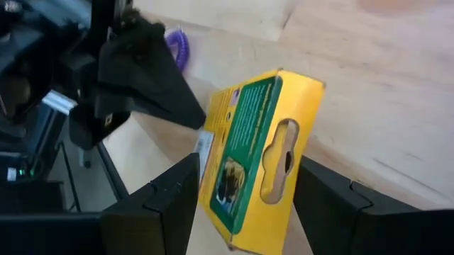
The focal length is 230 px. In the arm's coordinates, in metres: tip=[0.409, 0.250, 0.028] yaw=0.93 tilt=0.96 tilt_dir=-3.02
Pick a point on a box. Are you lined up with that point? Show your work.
Box: pixel (254, 135)
Where the gripper would land if lowered straight down: (248, 166)
Error right in the picture: about 0.014 m
Error up in the picture: about 0.009 m
Picture right, in the arm's axes = (cos(yaw), sin(yaw)) = (cos(0.93), sin(0.93)) = (0.598, 0.802)
Picture up, in the arm's axes = (-sin(yaw), cos(yaw)) = (-0.802, 0.598)
Move = error right * picture right + error up * picture up = 0.014 * (0.598, 0.802) + 0.009 * (-0.802, 0.598) = (0.001, 0.017) m
Goal = tip + move = (0.409, 0.250) + (0.001, 0.017) = (0.410, 0.267) m
Distance to move = sqrt(0.001^2 + 0.017^2) = 0.017 m
Lined up (within 0.02 m)? 0.017 < 0.02, so yes
